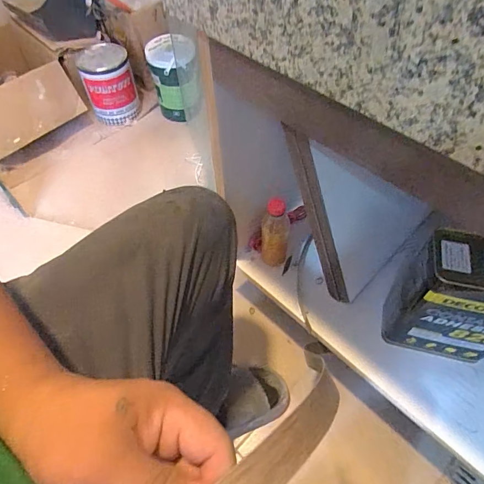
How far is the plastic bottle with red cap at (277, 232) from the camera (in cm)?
70.8
